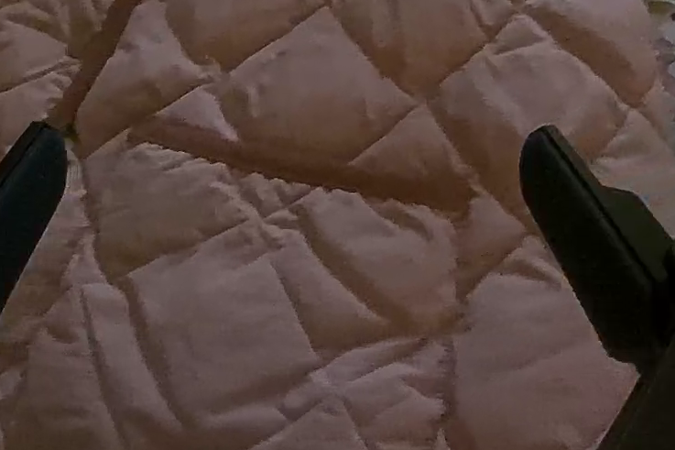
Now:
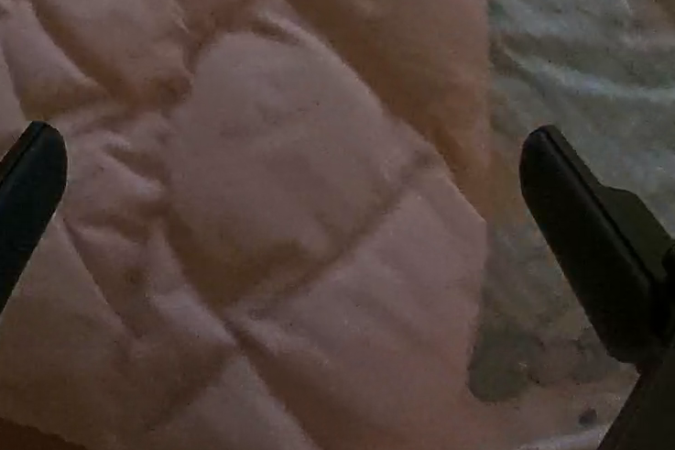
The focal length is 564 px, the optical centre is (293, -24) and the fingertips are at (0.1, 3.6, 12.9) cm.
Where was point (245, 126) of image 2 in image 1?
[517, 353]
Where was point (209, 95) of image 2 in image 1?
[483, 328]
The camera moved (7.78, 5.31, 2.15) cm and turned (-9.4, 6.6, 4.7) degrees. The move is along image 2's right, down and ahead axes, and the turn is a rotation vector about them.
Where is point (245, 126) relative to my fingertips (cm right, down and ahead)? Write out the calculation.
Same point in image 1: (517, 353)
Lens distortion: too large to triangulate
Estimated depth ≈ 14.6 cm
Right of the camera = (x - centre x) · depth / focal length = (245 - 293) · 14.6 / 564 = -1.2 cm
Down from the camera = (y - centre y) · depth / focal length = (126 - (-24)) · 14.6 / 564 = 3.9 cm
From the fingertips = (right, down, depth) - fingertips = (-1.2, 3.9, 14.6) - (0.1, 3.6, 12.9) = (-1.3, 0.3, 1.7) cm
Would closing now pinch that exact spot? no
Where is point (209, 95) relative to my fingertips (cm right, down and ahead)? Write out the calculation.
Same point in image 1: (483, 328)
Lens distortion: too large to triangulate
Estimated depth ≈ 15.4 cm
Right of the camera = (x - centre x) · depth / focal length = (209 - 293) · 15.4 / 564 = -2.3 cm
Down from the camera = (y - centre y) · depth / focal length = (95 - (-24)) · 15.4 / 564 = 3.2 cm
From the fingertips = (right, down, depth) - fingertips = (-2.3, 3.2, 15.4) - (0.1, 3.6, 12.9) = (-2.4, -0.4, 2.5) cm
Would closing now pinch that exact spot? no
